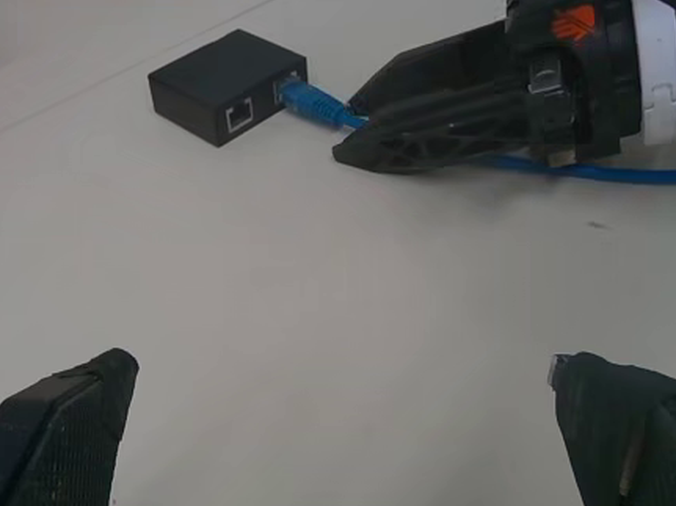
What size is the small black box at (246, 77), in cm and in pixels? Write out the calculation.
Physical span ≈ 6.3 cm
Opposite edges: (169, 118), (292, 53)
Apparent span = √((292 − 169)² + (118 − 53)²) = 139 px
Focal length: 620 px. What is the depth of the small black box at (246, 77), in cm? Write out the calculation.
Distance = focal length × physical span ÷ apparent span = 620 × 6.3 ÷ 139 = 28.1 cm
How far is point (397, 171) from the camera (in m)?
0.238
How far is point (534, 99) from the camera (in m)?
0.190
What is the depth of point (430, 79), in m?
0.242
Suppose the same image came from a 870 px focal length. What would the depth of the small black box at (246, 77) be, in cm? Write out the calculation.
Distance = focal length × physical span ÷ apparent span = 870 × 6.3 ÷ 139 = 39.4 cm
